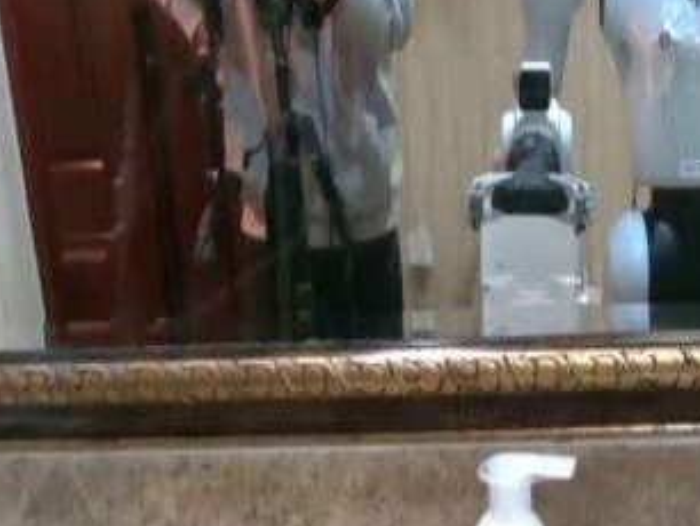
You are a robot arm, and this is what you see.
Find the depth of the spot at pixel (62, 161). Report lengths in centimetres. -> It's about 187 centimetres away.
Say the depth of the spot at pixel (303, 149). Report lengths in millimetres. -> Depth: 1485 millimetres.
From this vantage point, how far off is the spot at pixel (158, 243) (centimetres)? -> Roughly 184 centimetres from the viewpoint.
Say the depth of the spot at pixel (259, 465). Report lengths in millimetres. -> The spot at pixel (259, 465) sits about 517 millimetres away.
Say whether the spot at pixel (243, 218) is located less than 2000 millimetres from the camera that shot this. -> yes
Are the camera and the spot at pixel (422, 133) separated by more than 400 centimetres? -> no
